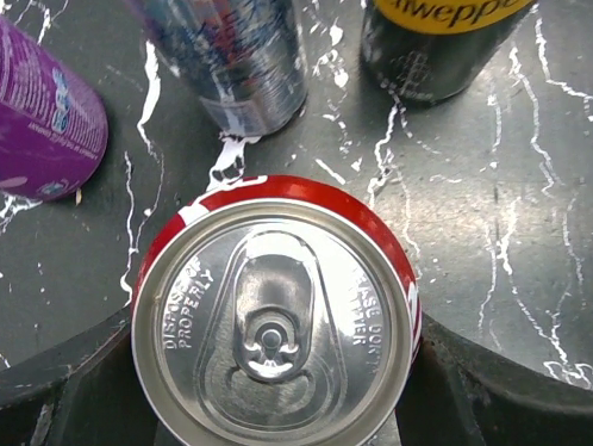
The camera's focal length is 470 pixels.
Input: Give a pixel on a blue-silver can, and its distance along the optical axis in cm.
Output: (x=228, y=42), 13.6 cm
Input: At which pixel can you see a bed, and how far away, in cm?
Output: Not in this picture.
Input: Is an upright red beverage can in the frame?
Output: Yes.
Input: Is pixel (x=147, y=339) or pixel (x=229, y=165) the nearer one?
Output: Pixel (x=147, y=339).
